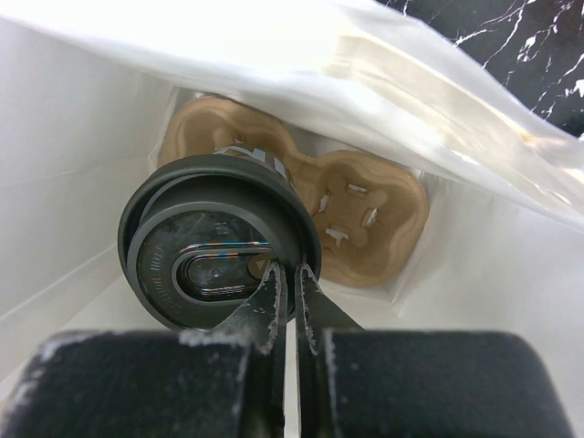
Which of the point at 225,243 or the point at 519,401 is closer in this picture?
the point at 519,401

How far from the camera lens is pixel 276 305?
0.316 ft

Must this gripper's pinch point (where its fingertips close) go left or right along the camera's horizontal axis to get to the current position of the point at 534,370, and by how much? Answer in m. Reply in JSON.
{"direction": "right", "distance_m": 0.023}

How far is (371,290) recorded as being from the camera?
310 mm

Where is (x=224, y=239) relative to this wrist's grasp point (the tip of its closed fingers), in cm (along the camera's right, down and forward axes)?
(-2.6, -1.3, -1.1)

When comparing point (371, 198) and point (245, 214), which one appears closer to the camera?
point (245, 214)

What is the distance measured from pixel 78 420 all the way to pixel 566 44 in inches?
14.95

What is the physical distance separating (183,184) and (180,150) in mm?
162

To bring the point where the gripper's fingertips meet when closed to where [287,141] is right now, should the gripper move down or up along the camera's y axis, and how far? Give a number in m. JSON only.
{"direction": "up", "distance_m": 0.082}

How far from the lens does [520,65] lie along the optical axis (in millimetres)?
289

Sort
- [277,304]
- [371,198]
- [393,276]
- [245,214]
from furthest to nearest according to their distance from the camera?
[371,198] → [393,276] → [245,214] → [277,304]

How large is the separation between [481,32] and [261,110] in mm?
188

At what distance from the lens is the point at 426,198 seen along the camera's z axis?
11.10 inches

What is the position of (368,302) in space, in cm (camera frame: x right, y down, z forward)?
(6.0, 6.6, 29.6)

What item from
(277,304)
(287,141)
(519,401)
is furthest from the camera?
(287,141)

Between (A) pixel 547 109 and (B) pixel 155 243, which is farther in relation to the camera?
(A) pixel 547 109

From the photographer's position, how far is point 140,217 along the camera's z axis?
5.67 inches

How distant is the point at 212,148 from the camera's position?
30.3cm

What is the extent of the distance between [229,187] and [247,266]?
0.033m

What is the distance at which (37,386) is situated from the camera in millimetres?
31

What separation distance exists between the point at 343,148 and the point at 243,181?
0.631ft

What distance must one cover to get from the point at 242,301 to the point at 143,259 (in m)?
0.042

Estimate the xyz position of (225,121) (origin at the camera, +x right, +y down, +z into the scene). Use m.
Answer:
(-0.055, -0.080, 0.283)

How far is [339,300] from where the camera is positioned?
29.2cm

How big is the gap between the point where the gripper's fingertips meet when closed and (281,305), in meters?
0.051

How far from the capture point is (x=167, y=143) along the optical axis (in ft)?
0.930

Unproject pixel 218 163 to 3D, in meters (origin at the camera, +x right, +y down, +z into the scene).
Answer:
(-0.029, -0.022, 0.134)
